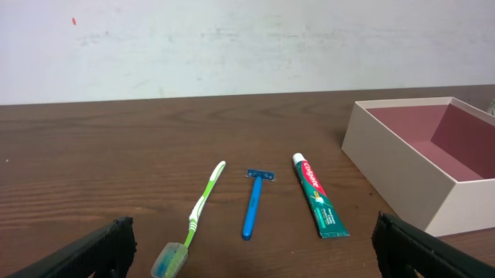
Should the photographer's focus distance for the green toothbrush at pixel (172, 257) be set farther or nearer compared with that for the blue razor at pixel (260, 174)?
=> nearer
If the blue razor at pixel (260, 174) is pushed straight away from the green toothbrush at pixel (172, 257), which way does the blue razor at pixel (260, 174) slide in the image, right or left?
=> right
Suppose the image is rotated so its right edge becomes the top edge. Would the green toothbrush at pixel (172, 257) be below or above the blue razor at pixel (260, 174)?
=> below
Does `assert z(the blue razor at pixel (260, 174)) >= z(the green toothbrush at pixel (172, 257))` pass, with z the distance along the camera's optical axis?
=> yes
